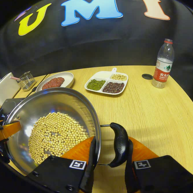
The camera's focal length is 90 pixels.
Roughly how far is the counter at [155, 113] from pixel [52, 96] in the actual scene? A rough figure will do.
About 30 centimeters.
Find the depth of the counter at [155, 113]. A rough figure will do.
About 24 centimeters.
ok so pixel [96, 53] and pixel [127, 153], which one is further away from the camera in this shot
Pixel [96, 53].
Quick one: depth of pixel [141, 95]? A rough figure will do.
About 30 centimeters.
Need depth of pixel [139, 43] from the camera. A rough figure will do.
About 41 centimeters.
